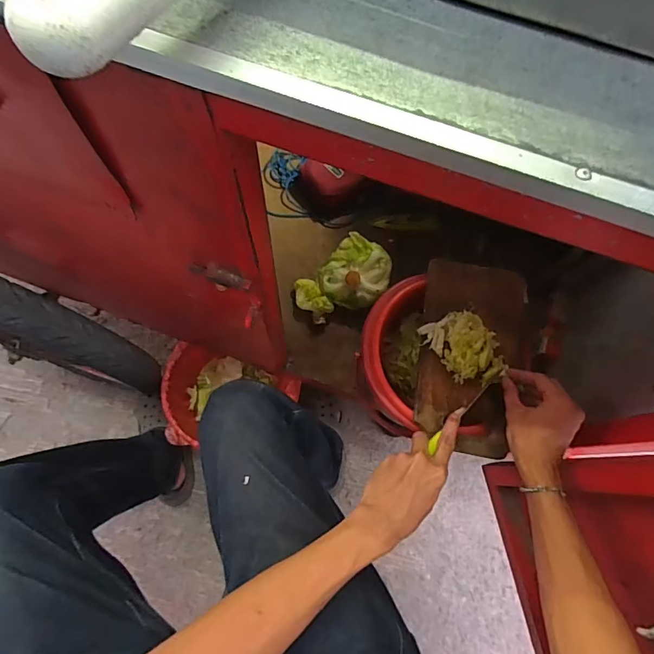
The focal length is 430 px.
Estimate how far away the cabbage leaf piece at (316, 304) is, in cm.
84.8
